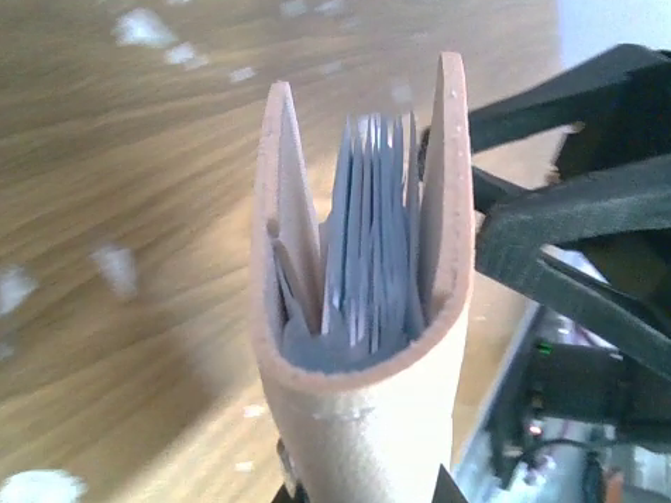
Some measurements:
When you look at this photo, can you tell me which of the two, the spot at (309, 71) or the spot at (58, 395), is positioned farther away from the camera that took it?

The spot at (309, 71).

When you look at this photo, can you tell me which of the two, the spot at (309, 23) or the spot at (7, 310), is positioned farther away from the camera that took it?

The spot at (309, 23).

When you look at this photo, can you tell me which of the two, the spot at (661, 496) or the spot at (214, 476), is positioned farther away from the camera that took it?

The spot at (661, 496).

Any idea how far the spot at (58, 395) is from the spot at (214, 476)?

59 mm.

Along the viewing direction, how far away is the spot at (72, 233)?

128 mm.

Work out how far the spot at (309, 71) is from the spot at (7, 310).

131 mm.

